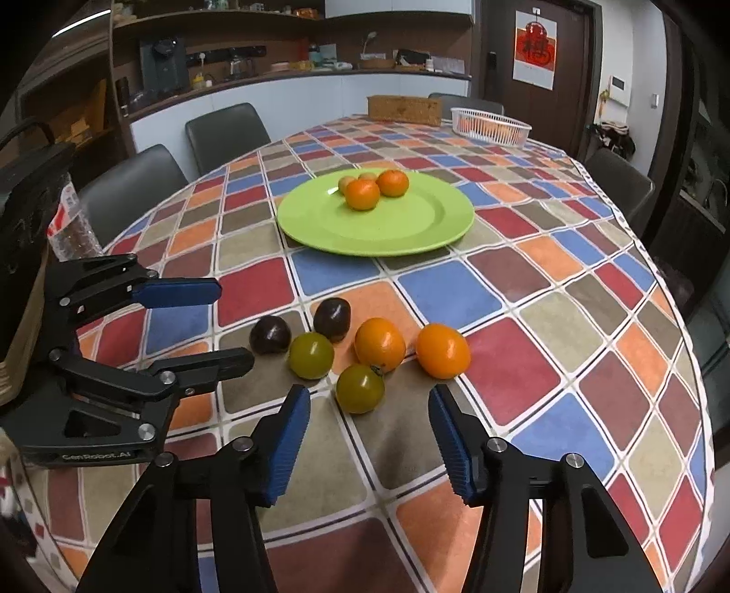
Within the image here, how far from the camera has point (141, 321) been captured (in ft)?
0.69

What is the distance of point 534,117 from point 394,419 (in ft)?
8.31

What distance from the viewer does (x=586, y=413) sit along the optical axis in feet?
0.48

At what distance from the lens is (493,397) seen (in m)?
0.16

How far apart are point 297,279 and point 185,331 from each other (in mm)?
109

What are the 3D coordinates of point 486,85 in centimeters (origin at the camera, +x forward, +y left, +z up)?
(152.9, -93.0, 182.0)

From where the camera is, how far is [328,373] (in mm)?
177

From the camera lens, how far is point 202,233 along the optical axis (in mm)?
313

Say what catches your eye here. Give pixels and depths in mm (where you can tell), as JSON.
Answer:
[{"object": "plastic bottle", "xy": [73, 228]}, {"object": "green plate", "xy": [410, 232], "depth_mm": 278}, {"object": "wicker box", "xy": [403, 109], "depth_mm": 771}, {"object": "white mesh basket", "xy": [490, 126]}]

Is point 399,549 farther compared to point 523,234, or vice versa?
point 523,234

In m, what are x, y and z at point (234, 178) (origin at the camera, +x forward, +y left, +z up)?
(0.459, 0.263, 0.267)

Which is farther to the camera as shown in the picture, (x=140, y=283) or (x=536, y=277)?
(x=536, y=277)

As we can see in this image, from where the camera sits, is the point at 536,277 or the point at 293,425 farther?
the point at 536,277

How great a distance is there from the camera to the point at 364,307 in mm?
215

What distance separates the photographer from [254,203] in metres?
0.36

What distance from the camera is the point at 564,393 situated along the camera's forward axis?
0.16 m

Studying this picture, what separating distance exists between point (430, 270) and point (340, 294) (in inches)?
3.29

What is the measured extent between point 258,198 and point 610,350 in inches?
18.52
